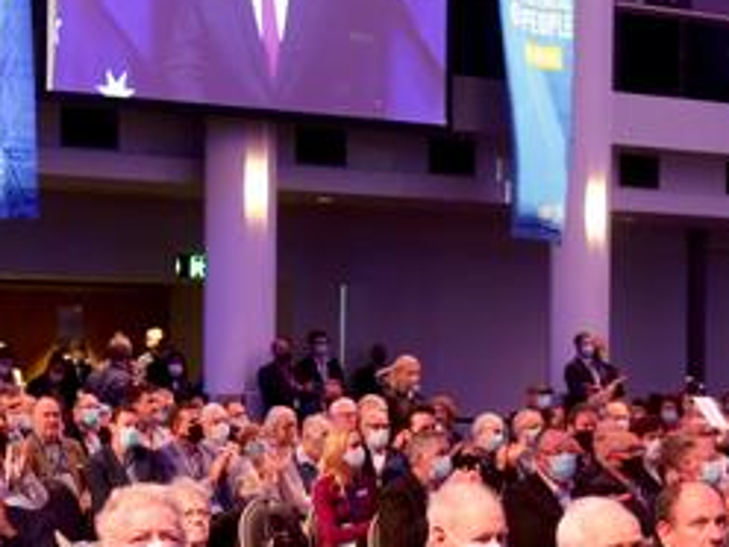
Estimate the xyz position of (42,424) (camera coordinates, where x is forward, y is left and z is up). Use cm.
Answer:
(1265, 185, -87)

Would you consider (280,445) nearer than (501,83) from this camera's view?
Yes

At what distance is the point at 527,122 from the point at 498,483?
9.14 metres

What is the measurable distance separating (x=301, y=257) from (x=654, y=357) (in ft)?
19.5

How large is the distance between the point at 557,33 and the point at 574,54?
0.80 m

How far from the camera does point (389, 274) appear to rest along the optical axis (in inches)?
1063

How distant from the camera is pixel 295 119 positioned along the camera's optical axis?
67.6 ft

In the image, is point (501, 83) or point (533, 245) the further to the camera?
point (533, 245)

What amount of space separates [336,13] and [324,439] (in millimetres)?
8043

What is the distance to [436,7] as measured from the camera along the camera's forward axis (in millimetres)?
21577

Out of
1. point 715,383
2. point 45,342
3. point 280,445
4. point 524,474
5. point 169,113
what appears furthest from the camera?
point 715,383

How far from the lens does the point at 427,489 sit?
11.3m

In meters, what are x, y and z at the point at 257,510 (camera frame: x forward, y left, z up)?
(11.95, 0.58, -1.29)

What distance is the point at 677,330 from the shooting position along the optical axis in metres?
30.0

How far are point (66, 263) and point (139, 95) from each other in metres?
5.13

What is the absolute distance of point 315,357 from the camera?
2106 centimetres

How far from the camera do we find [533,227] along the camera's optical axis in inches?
849

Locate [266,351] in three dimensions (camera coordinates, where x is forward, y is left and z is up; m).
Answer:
(20.77, 0.93, -0.74)

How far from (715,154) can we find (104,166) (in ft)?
24.6

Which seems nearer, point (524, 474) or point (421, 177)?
point (524, 474)

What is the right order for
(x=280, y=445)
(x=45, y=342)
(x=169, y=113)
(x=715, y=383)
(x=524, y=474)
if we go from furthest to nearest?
1. (x=715, y=383)
2. (x=45, y=342)
3. (x=169, y=113)
4. (x=280, y=445)
5. (x=524, y=474)

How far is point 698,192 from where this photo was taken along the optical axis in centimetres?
2483

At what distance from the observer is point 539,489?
419 inches
